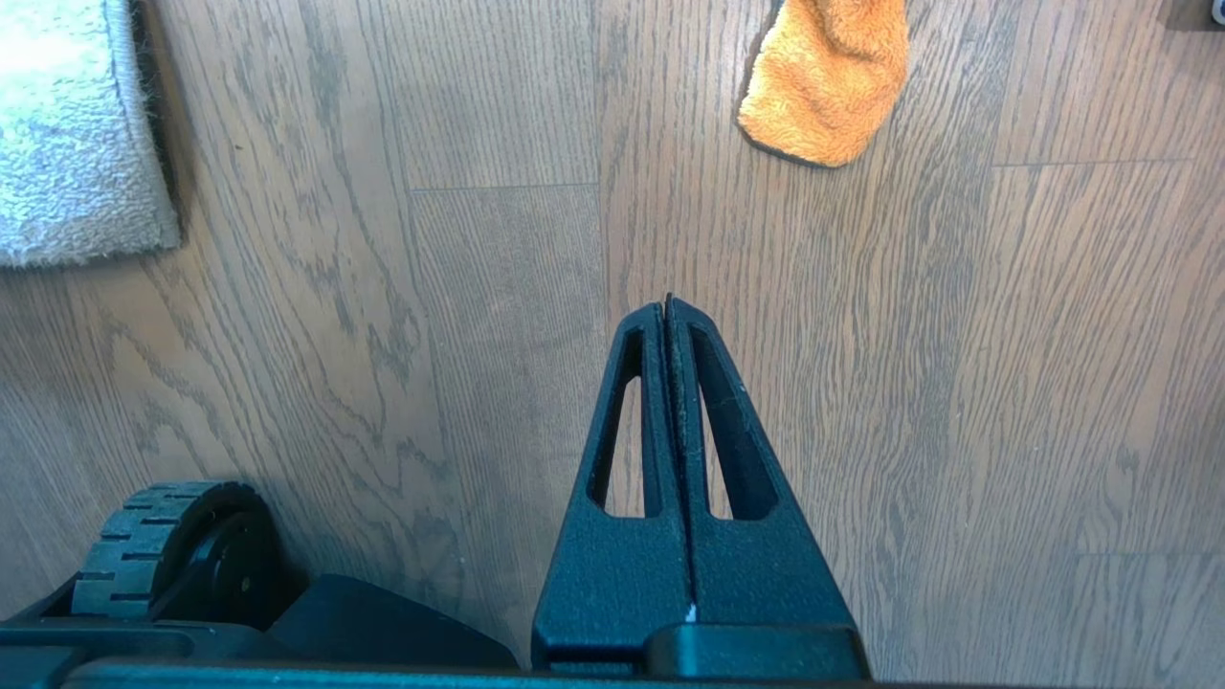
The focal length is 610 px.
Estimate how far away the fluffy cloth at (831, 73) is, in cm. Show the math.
Physical size ≈ 8.2 cm
Edges: (760, 51), (897, 94)
Size in pixels = sqrt((897 - 760)^2 + (94 - 51)^2) = 144 px
Distance = focal length * physical size / size in pixels = 610 * 8.2 / 144 = 34.7 cm
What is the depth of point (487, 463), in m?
0.477
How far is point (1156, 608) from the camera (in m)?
0.523
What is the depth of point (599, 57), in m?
0.373
